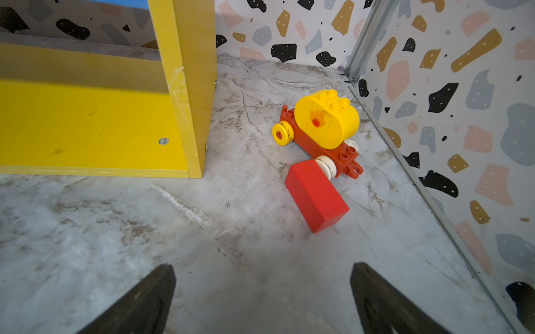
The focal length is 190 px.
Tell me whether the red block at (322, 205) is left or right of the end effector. right
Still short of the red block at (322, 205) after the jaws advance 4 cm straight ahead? yes
